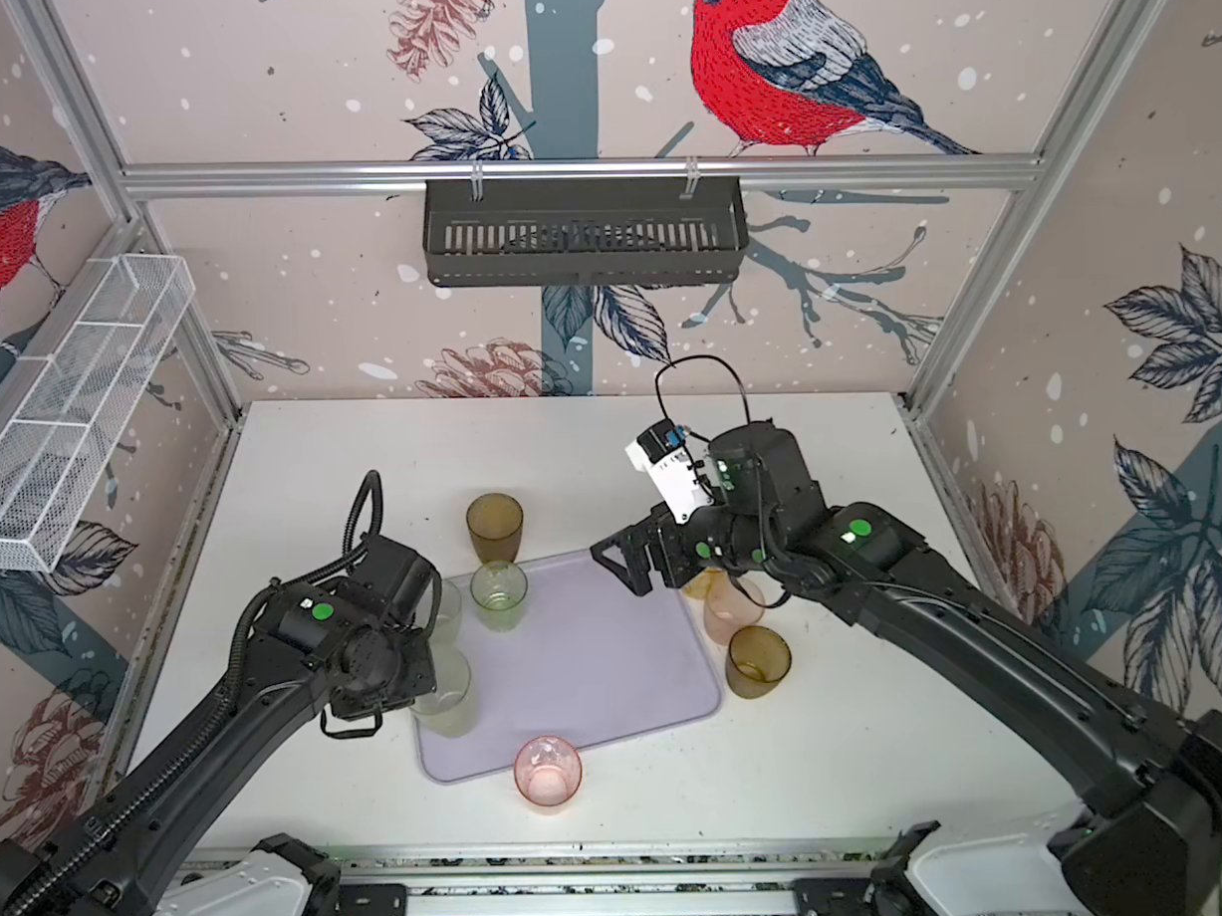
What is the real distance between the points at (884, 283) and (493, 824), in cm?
93.3
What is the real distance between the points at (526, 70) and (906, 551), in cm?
70.6
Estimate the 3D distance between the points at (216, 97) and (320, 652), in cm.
73.8
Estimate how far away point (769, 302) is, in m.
1.133
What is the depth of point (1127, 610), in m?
0.823
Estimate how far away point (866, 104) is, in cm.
90.6
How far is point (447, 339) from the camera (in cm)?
117.8
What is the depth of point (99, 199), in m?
0.937
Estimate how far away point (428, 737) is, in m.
0.856
